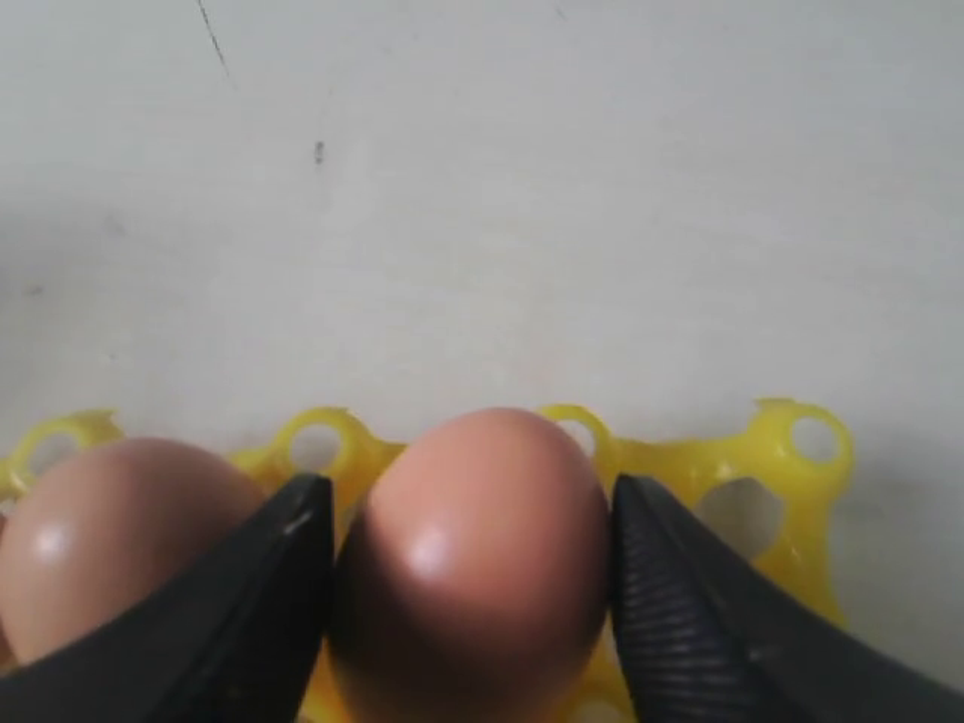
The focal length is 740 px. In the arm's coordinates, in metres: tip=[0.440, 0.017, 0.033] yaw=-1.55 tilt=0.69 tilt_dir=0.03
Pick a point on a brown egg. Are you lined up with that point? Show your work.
Brown egg: pixel (475, 559)
Going straight down, the gripper lands at: (476, 526)
Gap right in the picture ≈ -0.001 m
Gap up in the picture ≈ -0.006 m
Picture right, in the arm's axes = (cos(yaw), sin(yaw)) = (cos(-1.55), sin(-1.55)) = (0.021, -1.000)
Picture up, in the arm's axes = (-sin(yaw), cos(yaw)) = (1.000, 0.021)
Move = gap right · picture right + gap up · picture up = -0.001 · (0.021, -1.000) + (-0.006) · (1.000, 0.021) = (-0.006, 0.001) m
New position = tip + move = (0.440, 0.017) + (-0.006, 0.001) = (0.434, 0.018) m
Length of the move = √((-0.006)² + 0.001²) = 0.006 m
Lined up (within 0.02 m)? 0.006 < 0.02, so yes
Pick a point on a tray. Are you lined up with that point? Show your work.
Tray: pixel (784, 454)
Going straight down, the gripper lands at: (476, 526)
Gap right in the picture ≈ 0.068 m
Gap up in the picture ≈ 0.020 m
Picture right, in the arm's axes = (cos(yaw), sin(yaw)) = (cos(-1.55), sin(-1.55)) = (0.021, -1.000)
Picture up, in the arm's axes = (-sin(yaw), cos(yaw)) = (1.000, 0.021)
Move = gap right · picture right + gap up · picture up = 0.068 · (0.021, -1.000) + 0.020 · (1.000, 0.021) = (0.021, -0.068) m
New position = tip + move = (0.440, 0.017) + (0.021, -0.068) = (0.461, -0.051) m
Length of the move = √(0.021² + (-0.068)²) = 0.071 m
Lined up (within 0.02 m)? 0.071 ≥ 0.02, so no
